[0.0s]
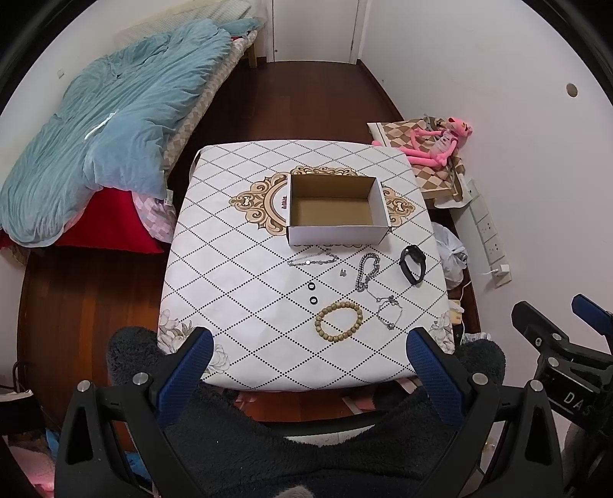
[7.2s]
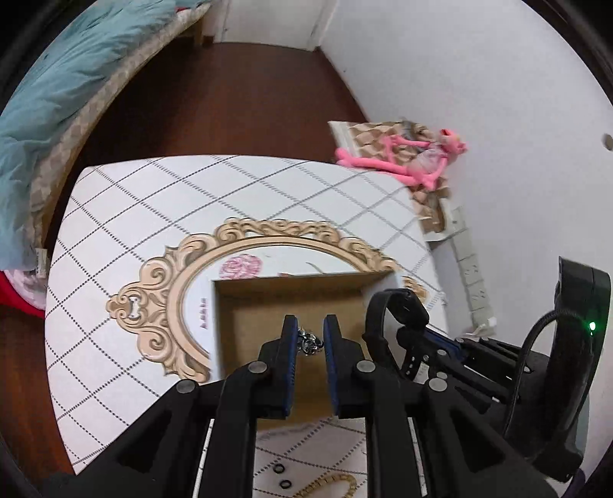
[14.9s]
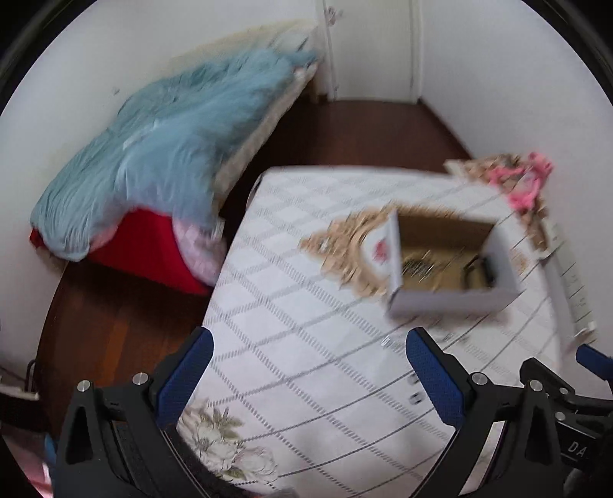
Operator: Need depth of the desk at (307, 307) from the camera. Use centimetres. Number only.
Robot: 30.7
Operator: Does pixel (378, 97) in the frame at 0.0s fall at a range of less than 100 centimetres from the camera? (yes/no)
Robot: No.
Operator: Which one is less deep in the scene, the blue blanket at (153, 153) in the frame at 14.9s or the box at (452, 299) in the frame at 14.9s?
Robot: box
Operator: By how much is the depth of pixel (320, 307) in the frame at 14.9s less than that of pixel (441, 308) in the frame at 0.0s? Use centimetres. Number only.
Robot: 10.4
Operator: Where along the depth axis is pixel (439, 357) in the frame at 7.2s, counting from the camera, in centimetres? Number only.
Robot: 12.8
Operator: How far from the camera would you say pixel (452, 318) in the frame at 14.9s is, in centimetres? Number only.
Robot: 26.6
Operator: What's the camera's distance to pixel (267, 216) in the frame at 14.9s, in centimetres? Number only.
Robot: 41.7
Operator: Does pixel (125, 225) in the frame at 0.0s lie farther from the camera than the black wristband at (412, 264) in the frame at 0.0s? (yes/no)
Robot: Yes.
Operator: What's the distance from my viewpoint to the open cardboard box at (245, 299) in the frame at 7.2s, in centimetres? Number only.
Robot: 23.5
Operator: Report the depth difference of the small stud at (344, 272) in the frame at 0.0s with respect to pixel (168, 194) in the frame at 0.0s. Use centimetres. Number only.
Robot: -12.5
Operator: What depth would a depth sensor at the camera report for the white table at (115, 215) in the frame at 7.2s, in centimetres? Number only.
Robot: 22.1
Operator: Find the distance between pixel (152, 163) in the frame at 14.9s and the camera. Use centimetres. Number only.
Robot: 37.2
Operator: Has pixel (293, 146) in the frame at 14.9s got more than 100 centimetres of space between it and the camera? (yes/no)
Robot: Yes.
